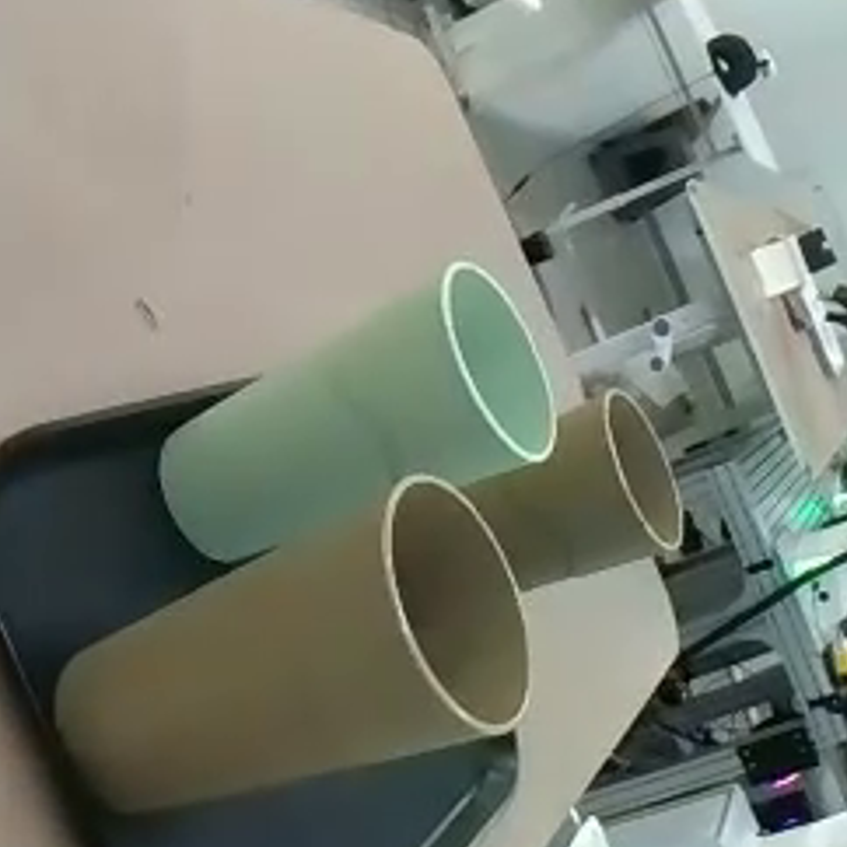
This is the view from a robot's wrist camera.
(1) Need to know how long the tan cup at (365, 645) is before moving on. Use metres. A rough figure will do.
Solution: approximately 0.17m
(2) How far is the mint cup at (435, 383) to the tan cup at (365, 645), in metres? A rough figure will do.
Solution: approximately 0.13m
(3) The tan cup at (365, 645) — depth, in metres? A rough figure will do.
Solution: approximately 0.37m
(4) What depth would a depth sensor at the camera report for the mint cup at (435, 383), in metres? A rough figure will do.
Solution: approximately 0.47m
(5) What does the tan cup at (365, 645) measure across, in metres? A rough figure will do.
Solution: approximately 0.07m
